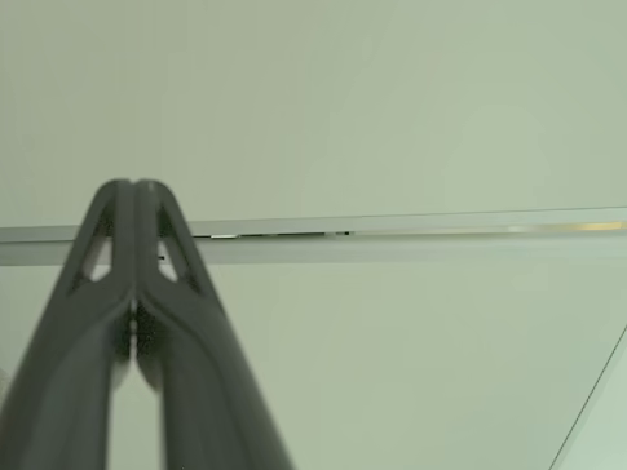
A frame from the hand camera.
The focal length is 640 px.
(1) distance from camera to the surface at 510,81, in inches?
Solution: It's roughly 32.9 in from the lens.
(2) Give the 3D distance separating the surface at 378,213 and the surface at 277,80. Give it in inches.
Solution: Best guess: 10.2 in.
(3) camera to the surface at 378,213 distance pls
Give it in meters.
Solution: 0.942 m from the camera.
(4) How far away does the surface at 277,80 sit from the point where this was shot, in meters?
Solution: 0.773 m or so.
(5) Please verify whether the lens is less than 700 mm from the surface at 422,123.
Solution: No.
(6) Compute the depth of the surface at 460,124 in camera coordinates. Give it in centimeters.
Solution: About 86.5 cm.
